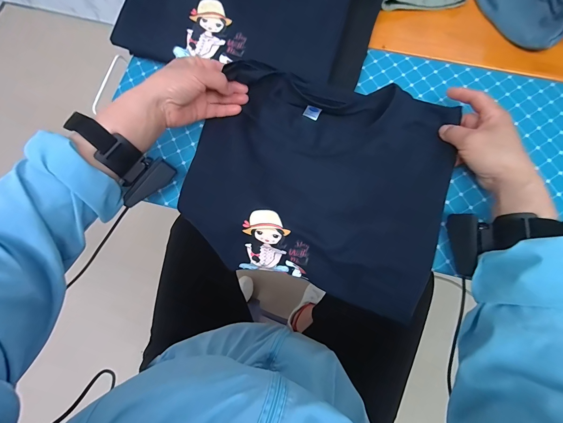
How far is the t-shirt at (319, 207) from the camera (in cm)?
36.1
